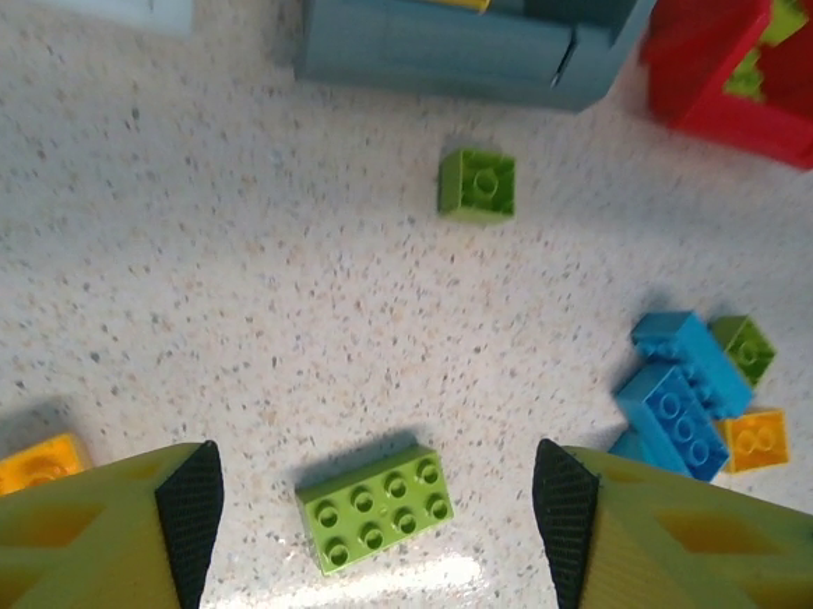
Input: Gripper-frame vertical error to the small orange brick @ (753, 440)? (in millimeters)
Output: 154 down
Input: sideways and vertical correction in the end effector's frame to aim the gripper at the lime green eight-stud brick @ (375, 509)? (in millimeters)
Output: 1 to the left / 123 down
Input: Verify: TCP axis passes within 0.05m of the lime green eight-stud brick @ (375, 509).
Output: nope
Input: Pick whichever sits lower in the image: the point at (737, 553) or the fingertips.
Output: the point at (737, 553)
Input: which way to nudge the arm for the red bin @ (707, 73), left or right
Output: right
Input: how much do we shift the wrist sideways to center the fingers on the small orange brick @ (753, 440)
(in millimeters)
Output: 216 to the right
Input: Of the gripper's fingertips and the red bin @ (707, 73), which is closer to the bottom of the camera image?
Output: the gripper's fingertips
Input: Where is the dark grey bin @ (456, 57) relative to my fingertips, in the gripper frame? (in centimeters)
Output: 3.2 to the right / 4.9 up / 18.7 forward
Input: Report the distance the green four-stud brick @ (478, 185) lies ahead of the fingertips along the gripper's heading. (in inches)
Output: 7.8
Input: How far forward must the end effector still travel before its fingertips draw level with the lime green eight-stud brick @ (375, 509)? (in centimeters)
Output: 9.3
